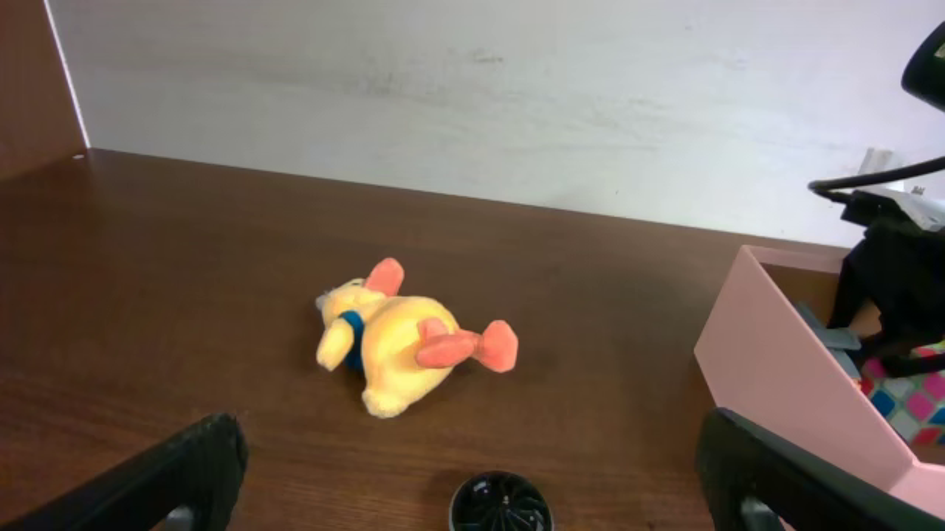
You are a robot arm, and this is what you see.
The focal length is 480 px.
(1) If you push the yellow-orange plush toy sideways from its left side, as seen from the camera, does it move toward the gripper or away from the gripper?
Solution: Toward the gripper.
(2) Annotating this image, I draw a line starting at the yellow-orange plush toy and ending at the gripper. Does it head left or right?
Solution: Right.
